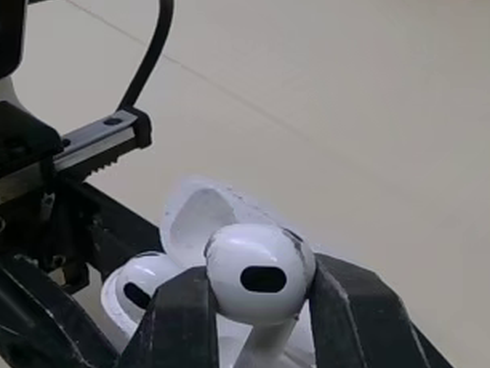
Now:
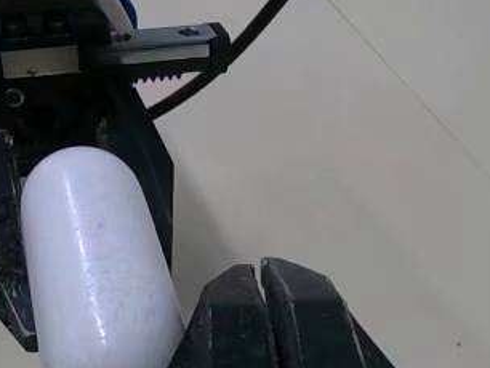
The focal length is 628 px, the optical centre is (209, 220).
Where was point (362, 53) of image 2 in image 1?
[221, 100]
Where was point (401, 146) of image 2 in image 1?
[286, 169]
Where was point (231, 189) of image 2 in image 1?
hidden
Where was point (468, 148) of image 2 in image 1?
[343, 153]
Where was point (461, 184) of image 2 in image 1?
[350, 185]
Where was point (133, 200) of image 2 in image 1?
moved
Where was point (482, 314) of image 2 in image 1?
[412, 289]
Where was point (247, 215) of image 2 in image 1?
hidden
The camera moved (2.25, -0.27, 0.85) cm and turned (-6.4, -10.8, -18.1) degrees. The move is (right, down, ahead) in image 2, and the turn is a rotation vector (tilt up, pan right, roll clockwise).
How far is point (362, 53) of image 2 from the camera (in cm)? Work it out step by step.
Match in image 1: (221, 100)
Lens distortion: small
With the camera's turn undone = (221, 100) rotated by (6.4, 10.8, 18.1) degrees = (392, 52)
Parallax in x = 392 - 362 = 30 px
Pixels from centre = 392 - 209 = 183 px
Depth = (focal length * move right - pixels from centre * move ahead) / parallax = (628 * 2.25 - 183 * 0.85) / 30 = (1413 - 155.55) / 30 = 1257.45 / 30 = 41.9 cm
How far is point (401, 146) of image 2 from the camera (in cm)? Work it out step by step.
Match in image 1: (286, 169)
Lens distortion: small
With the camera's turn undone = (286, 169) rotated by (6.4, 10.8, 18.1) degrees = (435, 142)
Parallax in x = 435 - 401 = 34 px
Pixels from centre = 435 - 209 = 226 px
Depth = (focal length * move right - pixels from centre * move ahead) / parallax = (628 * 2.25 - 226 * 0.85) / 34 = (1413 - 192.1) / 34 = 1220.9 / 34 = 35.9 cm
